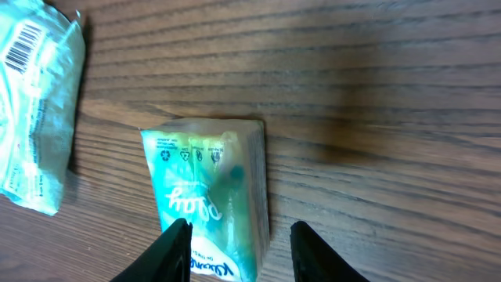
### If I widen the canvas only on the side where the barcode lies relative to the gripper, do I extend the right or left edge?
left

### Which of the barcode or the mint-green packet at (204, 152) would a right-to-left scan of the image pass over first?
the mint-green packet

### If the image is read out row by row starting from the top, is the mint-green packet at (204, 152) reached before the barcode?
no

